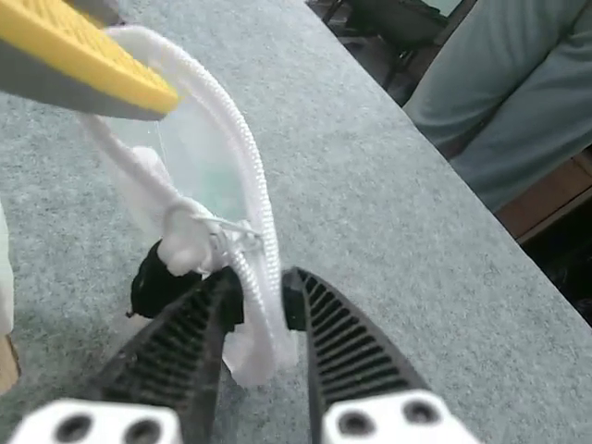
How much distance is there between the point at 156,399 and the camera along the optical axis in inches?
3.21

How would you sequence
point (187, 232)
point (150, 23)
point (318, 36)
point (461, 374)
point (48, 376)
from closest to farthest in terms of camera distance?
point (187, 232) → point (48, 376) → point (461, 374) → point (150, 23) → point (318, 36)

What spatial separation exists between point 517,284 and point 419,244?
12.1cm

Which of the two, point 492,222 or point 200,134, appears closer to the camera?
point 200,134

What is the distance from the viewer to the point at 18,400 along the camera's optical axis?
235mm

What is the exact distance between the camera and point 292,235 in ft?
1.24

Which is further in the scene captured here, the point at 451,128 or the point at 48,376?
the point at 451,128

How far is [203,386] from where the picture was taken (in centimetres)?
9.1

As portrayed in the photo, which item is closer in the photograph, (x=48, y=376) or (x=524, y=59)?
(x=48, y=376)

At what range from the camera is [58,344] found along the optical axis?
0.26 metres

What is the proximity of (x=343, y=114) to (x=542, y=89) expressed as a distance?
0.48m

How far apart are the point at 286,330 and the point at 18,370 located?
7.60 inches

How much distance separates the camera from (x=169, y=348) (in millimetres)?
96

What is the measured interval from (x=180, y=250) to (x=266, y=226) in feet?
0.10

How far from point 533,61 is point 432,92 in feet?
0.65

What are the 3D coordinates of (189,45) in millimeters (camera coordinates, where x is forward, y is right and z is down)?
(482, -115, -198)

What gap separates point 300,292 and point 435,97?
35.12 inches

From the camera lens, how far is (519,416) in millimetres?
355

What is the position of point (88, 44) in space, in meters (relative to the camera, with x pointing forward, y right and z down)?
(0.102, -0.049, -0.042)

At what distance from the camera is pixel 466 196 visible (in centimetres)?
51.5

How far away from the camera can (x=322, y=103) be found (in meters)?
0.52

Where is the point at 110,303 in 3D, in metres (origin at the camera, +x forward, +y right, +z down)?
(0.284, -0.121, 0.057)

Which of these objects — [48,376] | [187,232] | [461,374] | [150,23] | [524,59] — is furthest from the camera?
[524,59]
